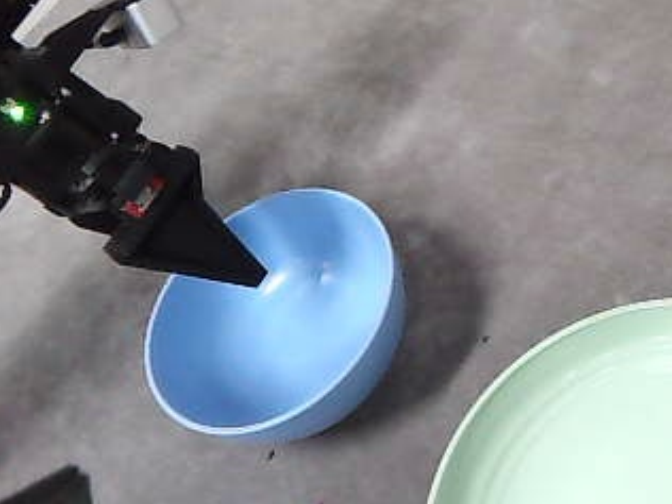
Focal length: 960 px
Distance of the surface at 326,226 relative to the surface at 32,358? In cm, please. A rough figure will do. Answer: That's roughly 22cm.
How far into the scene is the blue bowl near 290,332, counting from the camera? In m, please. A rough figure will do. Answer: 0.50m or so.
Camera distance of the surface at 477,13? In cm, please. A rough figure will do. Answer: I'd estimate 59cm.
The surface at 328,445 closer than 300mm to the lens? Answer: Nope.
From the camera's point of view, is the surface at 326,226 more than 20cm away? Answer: Yep.
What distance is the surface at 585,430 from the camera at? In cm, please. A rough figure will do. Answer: Roughly 40cm.
